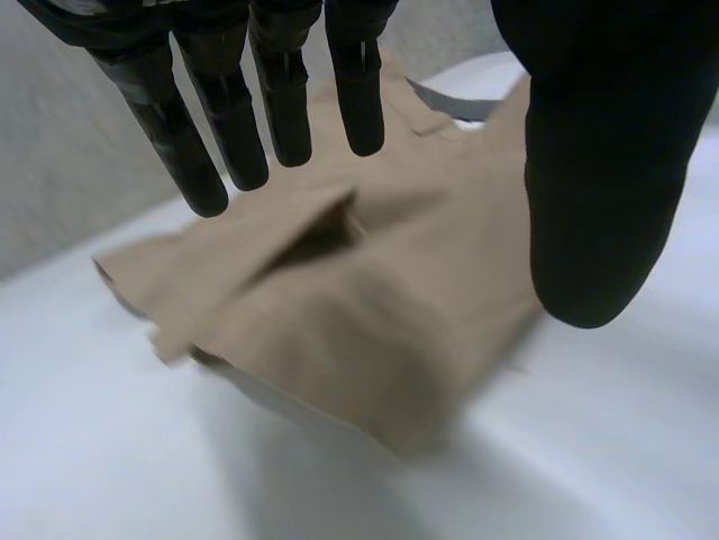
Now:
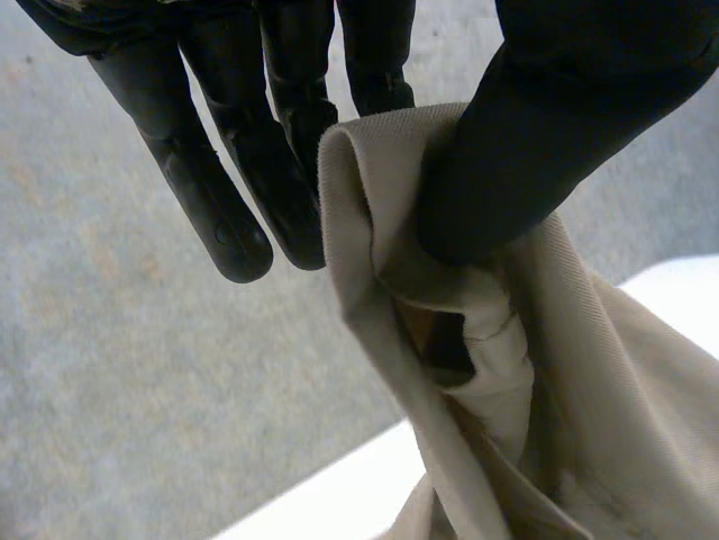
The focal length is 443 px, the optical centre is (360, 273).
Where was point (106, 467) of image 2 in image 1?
out of view
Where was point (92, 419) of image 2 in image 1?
out of view
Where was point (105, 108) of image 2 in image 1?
out of view
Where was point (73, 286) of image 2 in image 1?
out of view
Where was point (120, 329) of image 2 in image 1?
out of view
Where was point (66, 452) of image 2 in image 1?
out of view
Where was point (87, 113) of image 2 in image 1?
out of view
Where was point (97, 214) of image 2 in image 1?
out of view
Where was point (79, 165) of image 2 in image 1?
out of view
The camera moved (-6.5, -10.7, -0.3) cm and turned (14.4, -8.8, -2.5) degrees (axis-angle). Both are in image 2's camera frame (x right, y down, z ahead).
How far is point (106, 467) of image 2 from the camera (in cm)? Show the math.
In image 1: out of view, so can't triangulate
Depth by eye ≈ 62.5 cm
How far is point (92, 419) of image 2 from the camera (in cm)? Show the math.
In image 1: out of view, so can't triangulate
Depth by eye ≈ 62.3 cm
